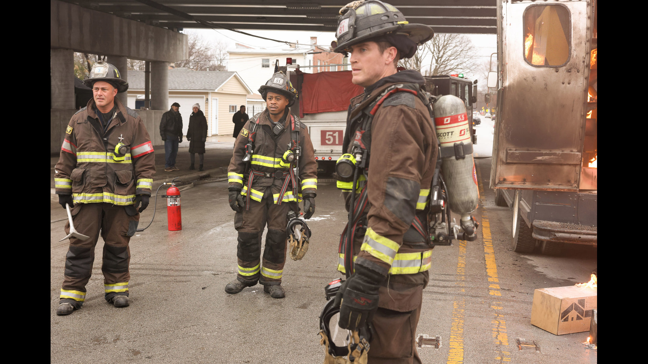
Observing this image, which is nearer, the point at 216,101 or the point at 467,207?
the point at 467,207

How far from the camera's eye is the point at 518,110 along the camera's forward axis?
6086 mm

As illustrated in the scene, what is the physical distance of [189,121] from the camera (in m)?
15.7

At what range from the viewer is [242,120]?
19094 millimetres

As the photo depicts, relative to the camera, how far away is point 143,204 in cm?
501

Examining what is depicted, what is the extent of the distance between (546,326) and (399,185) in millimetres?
2906

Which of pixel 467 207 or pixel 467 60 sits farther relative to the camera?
pixel 467 60

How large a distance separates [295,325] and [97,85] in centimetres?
276

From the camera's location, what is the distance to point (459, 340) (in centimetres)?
431

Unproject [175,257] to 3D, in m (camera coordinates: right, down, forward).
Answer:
(-1.85, 0.94, 6.86)

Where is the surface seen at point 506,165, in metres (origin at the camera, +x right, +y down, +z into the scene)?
(2.05, -0.18, 6.20)

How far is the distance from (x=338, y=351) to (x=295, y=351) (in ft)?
4.96

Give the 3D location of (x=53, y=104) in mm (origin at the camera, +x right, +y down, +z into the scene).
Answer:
(-9667, -2753, 19703)

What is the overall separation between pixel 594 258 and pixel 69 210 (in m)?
6.16

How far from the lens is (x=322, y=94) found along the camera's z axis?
43.7 feet

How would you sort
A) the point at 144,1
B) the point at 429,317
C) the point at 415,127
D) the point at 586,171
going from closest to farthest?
the point at 415,127 < the point at 429,317 < the point at 586,171 < the point at 144,1

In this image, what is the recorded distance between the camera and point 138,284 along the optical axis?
5.74 metres

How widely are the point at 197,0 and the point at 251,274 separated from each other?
48.9 ft

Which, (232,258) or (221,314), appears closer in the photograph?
(221,314)

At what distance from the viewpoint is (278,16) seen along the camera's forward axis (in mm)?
22312

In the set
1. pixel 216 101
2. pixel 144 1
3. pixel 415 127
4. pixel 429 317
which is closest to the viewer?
pixel 415 127

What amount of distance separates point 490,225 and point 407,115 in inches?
282

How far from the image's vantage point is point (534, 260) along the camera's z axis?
6875mm
